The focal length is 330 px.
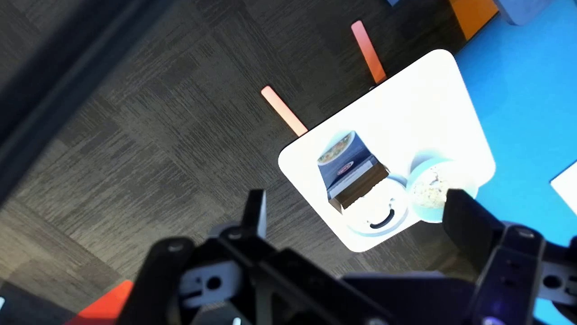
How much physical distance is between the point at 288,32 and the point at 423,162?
0.727 metres

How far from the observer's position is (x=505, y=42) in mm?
842

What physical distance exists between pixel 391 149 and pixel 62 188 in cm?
131.3

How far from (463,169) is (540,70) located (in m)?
0.420

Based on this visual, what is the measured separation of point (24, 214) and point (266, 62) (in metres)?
1.187

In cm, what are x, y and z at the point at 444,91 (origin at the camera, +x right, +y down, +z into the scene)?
(31.7, -14.8, 68.7)

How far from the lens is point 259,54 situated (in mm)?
1203

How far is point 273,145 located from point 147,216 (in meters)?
0.638

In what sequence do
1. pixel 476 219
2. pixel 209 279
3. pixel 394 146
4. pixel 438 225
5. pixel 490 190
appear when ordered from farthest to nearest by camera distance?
pixel 438 225, pixel 490 190, pixel 394 146, pixel 476 219, pixel 209 279

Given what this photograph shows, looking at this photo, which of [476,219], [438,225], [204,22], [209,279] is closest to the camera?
[209,279]

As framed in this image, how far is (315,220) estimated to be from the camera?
1.521 meters

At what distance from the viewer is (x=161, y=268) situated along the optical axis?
0.094 m

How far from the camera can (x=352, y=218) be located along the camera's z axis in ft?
2.607

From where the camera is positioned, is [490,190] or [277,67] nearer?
[490,190]

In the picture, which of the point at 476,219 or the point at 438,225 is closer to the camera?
the point at 476,219

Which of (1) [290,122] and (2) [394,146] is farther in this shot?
(1) [290,122]

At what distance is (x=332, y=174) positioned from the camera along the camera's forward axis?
636 mm

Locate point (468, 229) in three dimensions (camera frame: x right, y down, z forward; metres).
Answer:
(0.074, 0.028, 0.139)

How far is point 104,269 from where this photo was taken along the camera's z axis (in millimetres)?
1535

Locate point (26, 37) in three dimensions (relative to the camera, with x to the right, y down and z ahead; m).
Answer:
(-0.882, -0.419, 1.107)

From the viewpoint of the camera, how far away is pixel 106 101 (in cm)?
122.1

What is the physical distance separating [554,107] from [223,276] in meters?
1.123

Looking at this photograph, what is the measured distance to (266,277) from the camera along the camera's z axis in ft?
0.295
